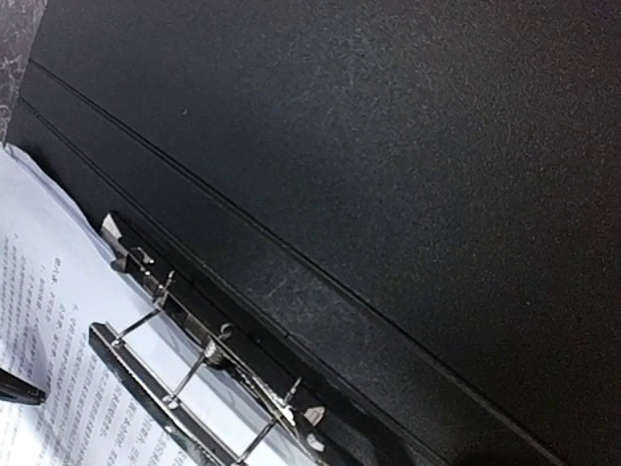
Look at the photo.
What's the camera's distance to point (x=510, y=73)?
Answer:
~8.7 cm
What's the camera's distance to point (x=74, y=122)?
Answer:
~15.9 cm
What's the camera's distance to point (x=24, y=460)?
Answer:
~19.0 cm
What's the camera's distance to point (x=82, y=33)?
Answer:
~15.7 cm
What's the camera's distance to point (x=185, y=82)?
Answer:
~13.0 cm
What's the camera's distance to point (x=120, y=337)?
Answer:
~11.4 cm
